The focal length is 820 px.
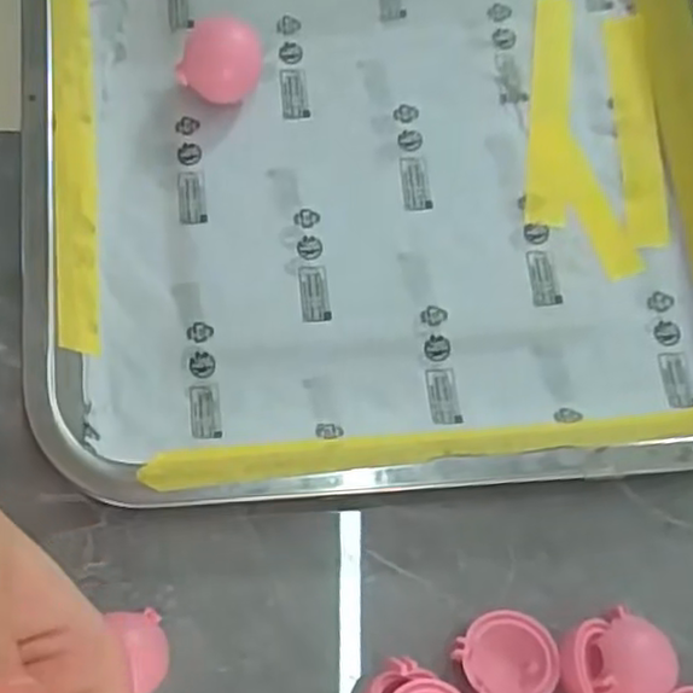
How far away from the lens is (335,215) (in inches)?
12.46

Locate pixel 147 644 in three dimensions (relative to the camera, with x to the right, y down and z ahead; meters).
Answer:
(-0.066, 0.098, 0.253)

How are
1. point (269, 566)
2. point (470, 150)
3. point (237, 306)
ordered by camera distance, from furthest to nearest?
point (470, 150), point (237, 306), point (269, 566)

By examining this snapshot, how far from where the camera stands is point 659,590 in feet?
0.933

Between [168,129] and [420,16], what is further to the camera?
[420,16]

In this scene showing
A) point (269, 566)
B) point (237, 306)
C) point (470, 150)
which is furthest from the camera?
point (470, 150)

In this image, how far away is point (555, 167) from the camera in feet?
1.088

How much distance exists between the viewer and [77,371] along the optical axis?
0.910 feet

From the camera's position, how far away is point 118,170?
314mm

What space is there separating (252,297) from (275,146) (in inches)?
2.49

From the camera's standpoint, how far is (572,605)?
0.918ft

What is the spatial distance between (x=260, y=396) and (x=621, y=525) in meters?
0.134

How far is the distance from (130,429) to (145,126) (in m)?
0.120

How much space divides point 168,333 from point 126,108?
9.3 cm

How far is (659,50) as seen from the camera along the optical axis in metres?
0.348

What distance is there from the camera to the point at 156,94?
320 mm

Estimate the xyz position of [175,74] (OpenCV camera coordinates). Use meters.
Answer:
(-0.067, -0.103, 0.319)

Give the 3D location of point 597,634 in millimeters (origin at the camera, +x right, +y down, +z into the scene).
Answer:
(79, 94, 265)

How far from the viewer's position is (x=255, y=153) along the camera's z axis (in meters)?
0.319

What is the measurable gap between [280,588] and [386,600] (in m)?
0.037

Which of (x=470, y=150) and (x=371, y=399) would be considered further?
(x=470, y=150)

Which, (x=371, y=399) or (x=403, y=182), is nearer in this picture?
(x=371, y=399)

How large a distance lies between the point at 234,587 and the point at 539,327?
14.6cm
